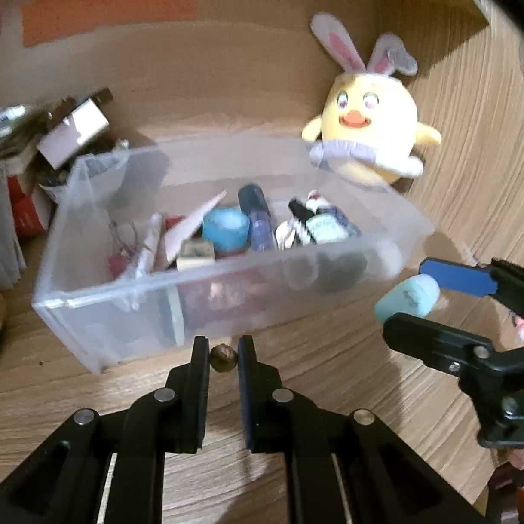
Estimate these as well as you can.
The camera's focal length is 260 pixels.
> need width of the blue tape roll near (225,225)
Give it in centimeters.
3.8 centimeters
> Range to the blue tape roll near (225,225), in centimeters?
22.4 centimeters
